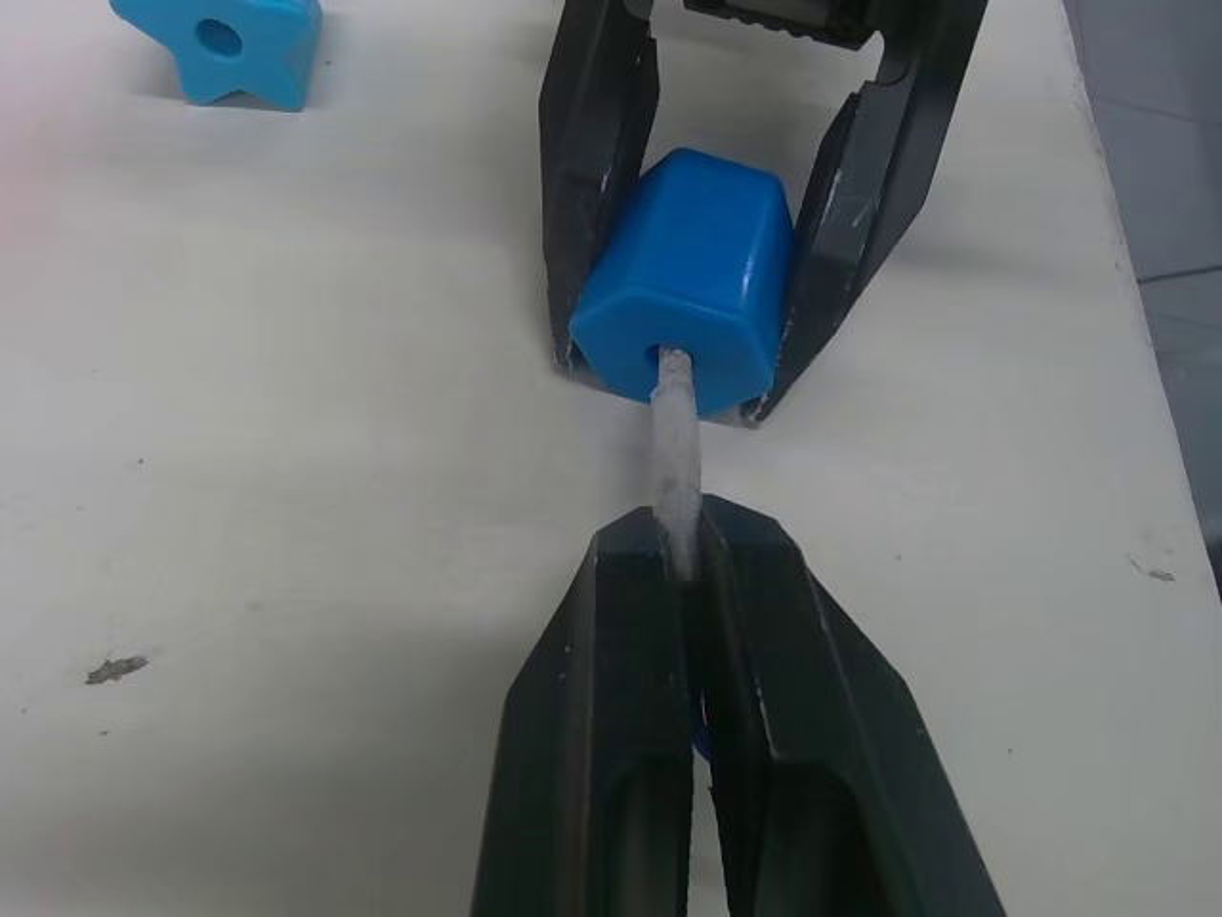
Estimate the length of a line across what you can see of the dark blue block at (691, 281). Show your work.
True size ≈ 2.8 cm
Edges: (599, 259), (783, 303)
Size in pixels = sqrt((783 - 599)^2 + (303 - 259)^2) = 189 px
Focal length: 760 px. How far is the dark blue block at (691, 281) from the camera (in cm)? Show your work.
Depth = focal length * true size / size in pixels = 760 * 2.8 / 189 = 11.3 cm
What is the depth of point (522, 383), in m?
0.124
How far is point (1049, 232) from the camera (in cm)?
15.5
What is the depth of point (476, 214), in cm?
14.0
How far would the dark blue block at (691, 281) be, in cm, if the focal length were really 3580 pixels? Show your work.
Depth = focal length * true size / size in pixels = 3580 * 2.8 / 189 = 53.0 cm
